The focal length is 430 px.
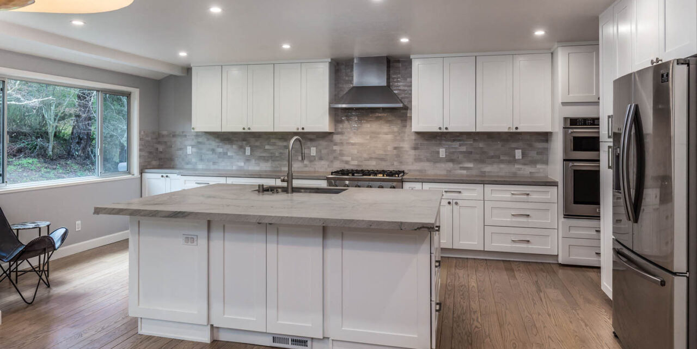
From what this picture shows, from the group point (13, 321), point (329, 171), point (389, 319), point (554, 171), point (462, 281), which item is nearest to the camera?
point (389, 319)

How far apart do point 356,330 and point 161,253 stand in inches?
50.8

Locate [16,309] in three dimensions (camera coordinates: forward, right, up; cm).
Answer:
(314, -245, -99)

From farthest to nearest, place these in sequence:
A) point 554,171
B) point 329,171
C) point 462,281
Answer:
point 329,171 > point 554,171 > point 462,281

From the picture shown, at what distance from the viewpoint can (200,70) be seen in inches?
217

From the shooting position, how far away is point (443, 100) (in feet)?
15.9

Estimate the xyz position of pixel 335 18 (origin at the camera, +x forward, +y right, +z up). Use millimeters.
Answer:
(3518, -110, 1287)

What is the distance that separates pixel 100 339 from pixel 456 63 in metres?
4.17

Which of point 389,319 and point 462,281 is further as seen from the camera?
point 462,281

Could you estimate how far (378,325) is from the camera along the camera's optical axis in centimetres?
236

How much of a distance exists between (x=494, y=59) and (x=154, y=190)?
14.9 ft

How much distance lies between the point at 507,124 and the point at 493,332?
103 inches

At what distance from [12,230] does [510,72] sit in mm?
5080

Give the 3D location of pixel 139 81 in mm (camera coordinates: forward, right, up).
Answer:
(5684, -2783, 1237)

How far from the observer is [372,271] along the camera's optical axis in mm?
2359

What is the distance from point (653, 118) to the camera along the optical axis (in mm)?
2172

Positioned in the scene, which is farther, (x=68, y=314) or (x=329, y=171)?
(x=329, y=171)

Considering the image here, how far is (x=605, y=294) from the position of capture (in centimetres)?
347

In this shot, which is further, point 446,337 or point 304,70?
point 304,70

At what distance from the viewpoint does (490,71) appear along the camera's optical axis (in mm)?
4730

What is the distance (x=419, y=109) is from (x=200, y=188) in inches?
104

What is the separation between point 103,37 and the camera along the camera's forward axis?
4.13 m

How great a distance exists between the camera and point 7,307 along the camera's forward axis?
3174 millimetres
